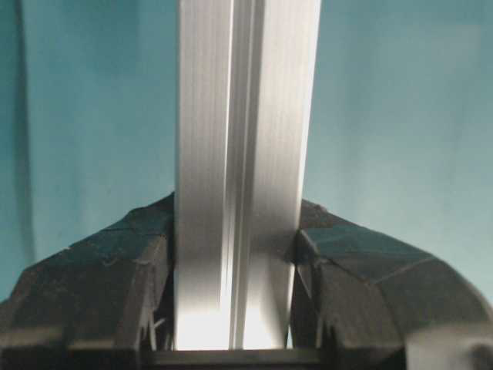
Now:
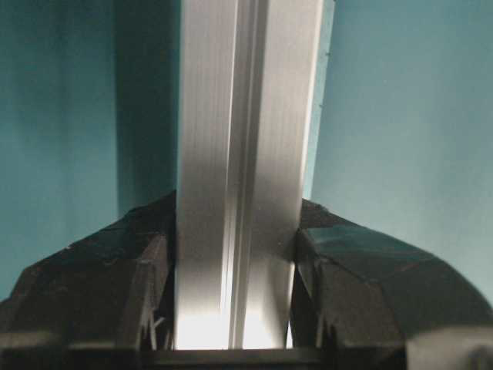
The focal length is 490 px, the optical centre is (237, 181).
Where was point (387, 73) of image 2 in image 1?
[321, 38]
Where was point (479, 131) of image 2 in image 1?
[372, 70]
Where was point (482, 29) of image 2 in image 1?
[369, 14]
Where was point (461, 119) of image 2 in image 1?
[362, 63]
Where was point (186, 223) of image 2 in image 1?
moved
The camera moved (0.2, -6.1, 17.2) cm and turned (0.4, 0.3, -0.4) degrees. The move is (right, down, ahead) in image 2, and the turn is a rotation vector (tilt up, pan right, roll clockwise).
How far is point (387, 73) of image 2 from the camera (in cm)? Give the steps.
Same point in image 1: (321, 38)
Lens distortion: small
With the camera's turn undone = (321, 38) rotated by (-0.4, -0.3, 0.4) degrees = (319, 42)
Shift in x = 319 - 387 = -68 px
Pixels from centre = 319 - 237 = 82 px
Depth = (focal length * move right - pixels from centre * move ahead) / shift = (490 * 0.2 - 82 * 17.2) / (-68) = (98 - 1410.4) / (-68) = -1312.4 / (-68) = 19.3 cm
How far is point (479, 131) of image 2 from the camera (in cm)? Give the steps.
Same point in image 1: (372, 70)
Lens distortion: small
With the camera's turn undone = (372, 70) rotated by (-0.4, -0.3, 0.4) degrees = (370, 75)
Shift in x = 370 - 479 = -109 px
Pixels from centre = 370 - 237 = 133 px
Depth = (focal length * move right - pixels from centre * move ahead) / shift = (490 * 0.2 - 133 * 17.2) / (-109) = (98 - 2287.6) / (-109) = -2189.6 / (-109) = 20.1 cm
